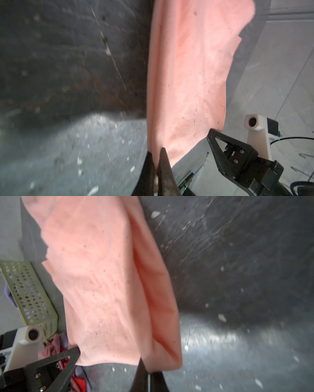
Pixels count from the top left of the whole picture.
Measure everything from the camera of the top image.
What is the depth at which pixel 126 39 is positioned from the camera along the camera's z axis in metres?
0.092

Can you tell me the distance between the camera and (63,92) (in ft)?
0.245

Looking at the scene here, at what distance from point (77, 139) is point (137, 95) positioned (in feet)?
0.208

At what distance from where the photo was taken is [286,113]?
480 mm

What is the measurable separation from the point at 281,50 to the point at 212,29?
62.2cm

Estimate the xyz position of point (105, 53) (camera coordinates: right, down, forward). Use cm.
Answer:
(-3.9, -2.9, 8.5)

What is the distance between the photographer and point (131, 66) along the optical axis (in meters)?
0.104

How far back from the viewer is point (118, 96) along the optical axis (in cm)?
10.4

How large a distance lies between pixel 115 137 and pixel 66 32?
0.095 metres

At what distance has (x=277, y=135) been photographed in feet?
0.716

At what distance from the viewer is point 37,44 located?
0.060m

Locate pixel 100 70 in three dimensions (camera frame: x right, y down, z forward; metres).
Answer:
(-0.044, -0.017, 0.086)

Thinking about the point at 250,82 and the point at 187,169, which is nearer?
the point at 187,169

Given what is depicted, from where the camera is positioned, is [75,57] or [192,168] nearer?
[75,57]

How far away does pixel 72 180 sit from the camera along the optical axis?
10.1cm

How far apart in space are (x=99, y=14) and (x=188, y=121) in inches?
6.52

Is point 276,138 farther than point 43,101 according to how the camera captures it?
Yes
